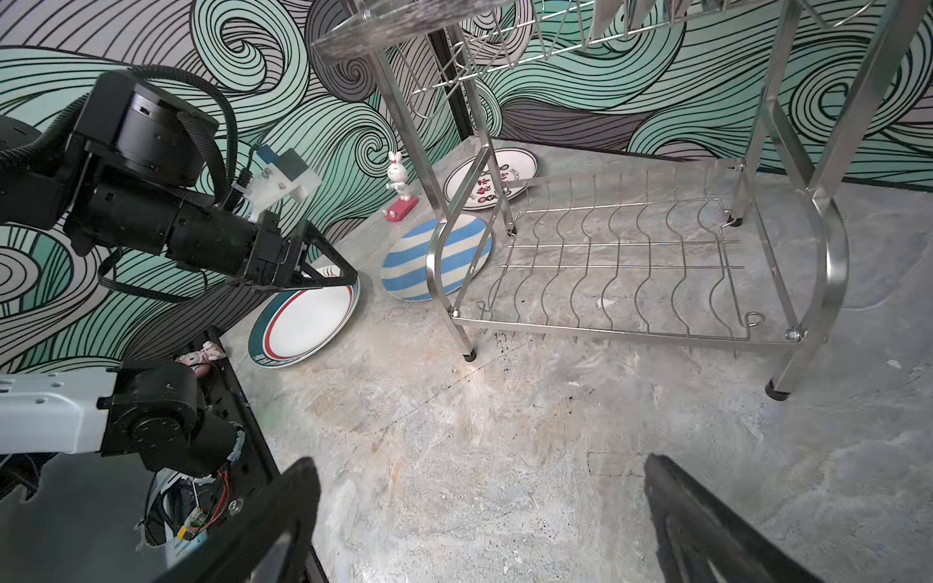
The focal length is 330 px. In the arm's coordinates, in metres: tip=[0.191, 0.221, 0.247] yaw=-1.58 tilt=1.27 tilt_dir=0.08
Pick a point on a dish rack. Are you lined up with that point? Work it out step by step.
Dish rack: at (613, 260)
Going straight down, the gripper lands at: (560, 579)
Offset right in the picture ≈ 0.130 m
Offset up in the picture ≈ 0.313 m
Picture right, in the arm's axes = (cos(yaw), sin(yaw)) = (cos(-1.58), sin(-1.58)) = (-0.009, -1.000)
Picture up, in the arm's axes = (-sin(yaw), cos(yaw)) = (1.000, -0.009)
Move = offset right × picture right + offset up × picture up = 0.130 × (-0.009, -1.000) + 0.313 × (1.000, -0.009) = (0.312, -0.133) m
New position = tip + move = (0.191, 0.221) + (0.312, -0.133) = (0.503, 0.088) m
Distance to move = √(0.312² + (-0.133)²) = 0.339 m
Lined up (within 0.02 m)? 0.339 ≥ 0.02, so no
